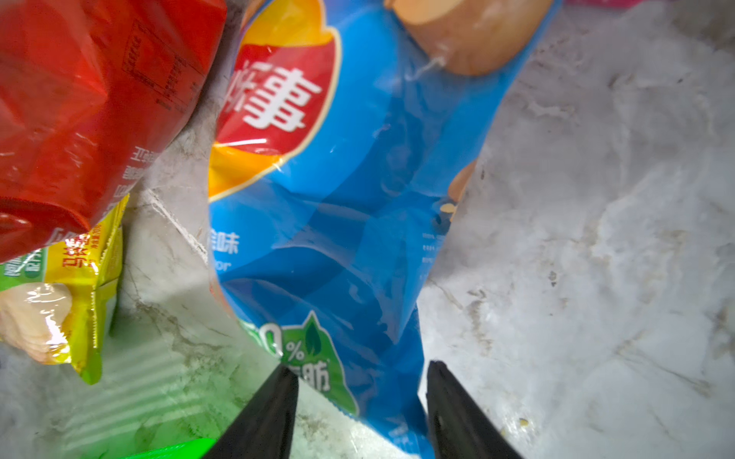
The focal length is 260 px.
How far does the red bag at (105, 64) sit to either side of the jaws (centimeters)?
left: 12.3 cm
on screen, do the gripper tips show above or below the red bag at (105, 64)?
below
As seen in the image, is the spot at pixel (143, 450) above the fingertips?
no
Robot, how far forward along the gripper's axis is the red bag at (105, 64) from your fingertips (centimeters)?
around 7.8 cm
